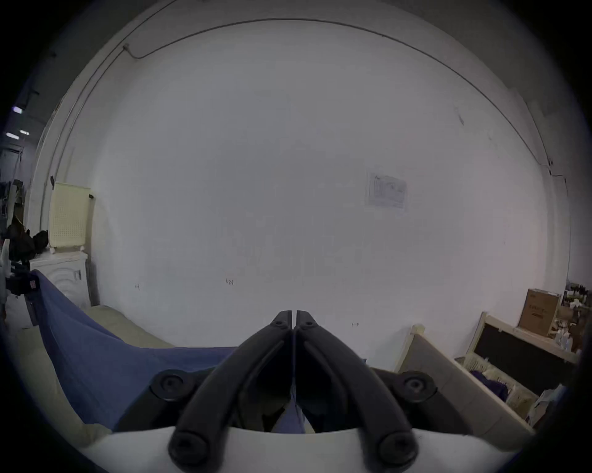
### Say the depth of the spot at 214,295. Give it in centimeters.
75 centimeters.

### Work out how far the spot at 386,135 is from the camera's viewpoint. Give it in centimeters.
74 centimeters.

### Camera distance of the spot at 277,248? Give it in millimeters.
751 millimeters.

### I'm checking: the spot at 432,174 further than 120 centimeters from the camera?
No.

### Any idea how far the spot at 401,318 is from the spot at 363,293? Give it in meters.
0.29 meters.

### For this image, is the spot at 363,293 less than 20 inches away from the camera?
No.

